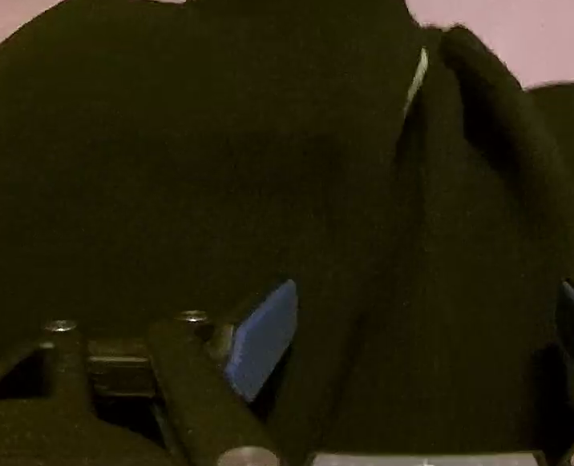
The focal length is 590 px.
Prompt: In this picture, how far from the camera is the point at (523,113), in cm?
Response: approx. 22 cm

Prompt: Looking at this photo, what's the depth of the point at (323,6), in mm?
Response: approx. 238 mm

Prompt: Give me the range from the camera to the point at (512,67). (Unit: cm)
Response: approx. 35 cm

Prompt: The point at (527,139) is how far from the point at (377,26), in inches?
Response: approx. 3 in

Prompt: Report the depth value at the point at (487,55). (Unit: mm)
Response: approx. 246 mm

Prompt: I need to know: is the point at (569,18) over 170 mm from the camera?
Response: yes

